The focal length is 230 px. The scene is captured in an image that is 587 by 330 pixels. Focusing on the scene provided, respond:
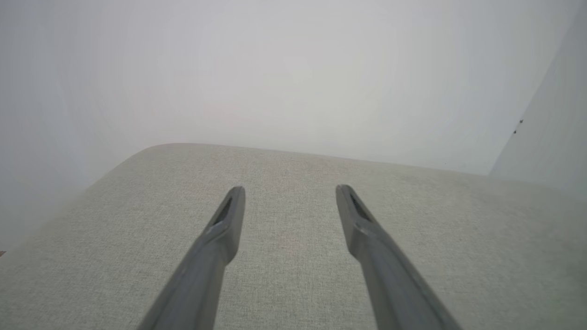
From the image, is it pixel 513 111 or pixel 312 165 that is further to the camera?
pixel 513 111

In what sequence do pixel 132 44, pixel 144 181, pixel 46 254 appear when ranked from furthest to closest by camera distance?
pixel 132 44 → pixel 144 181 → pixel 46 254

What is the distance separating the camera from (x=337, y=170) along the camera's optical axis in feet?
1.516

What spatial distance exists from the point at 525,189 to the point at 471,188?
6.59 inches

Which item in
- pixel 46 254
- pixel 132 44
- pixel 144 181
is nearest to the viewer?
pixel 46 254

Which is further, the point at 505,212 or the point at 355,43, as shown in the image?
the point at 355,43

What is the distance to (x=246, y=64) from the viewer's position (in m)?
0.585

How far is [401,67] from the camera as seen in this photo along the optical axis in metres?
0.598

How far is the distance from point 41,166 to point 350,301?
881 millimetres

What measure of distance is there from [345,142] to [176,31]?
1.743 feet

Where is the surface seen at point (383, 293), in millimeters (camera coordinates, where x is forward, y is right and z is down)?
(64, 24, 35)

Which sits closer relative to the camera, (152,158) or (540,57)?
(152,158)

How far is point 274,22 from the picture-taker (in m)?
0.537

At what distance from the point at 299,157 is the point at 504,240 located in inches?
14.37

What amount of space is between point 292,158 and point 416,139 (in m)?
0.436

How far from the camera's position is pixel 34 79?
542 mm

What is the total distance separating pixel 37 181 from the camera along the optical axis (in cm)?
62.3

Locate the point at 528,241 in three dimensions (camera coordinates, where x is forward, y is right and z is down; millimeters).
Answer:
(332, 345, 114)

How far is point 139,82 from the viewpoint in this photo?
59.7cm

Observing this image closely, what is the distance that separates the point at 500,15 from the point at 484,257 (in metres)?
0.612

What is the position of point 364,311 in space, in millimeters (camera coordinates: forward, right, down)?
(229, 69, 143)

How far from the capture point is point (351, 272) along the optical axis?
26.0 cm

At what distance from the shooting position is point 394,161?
73.1cm
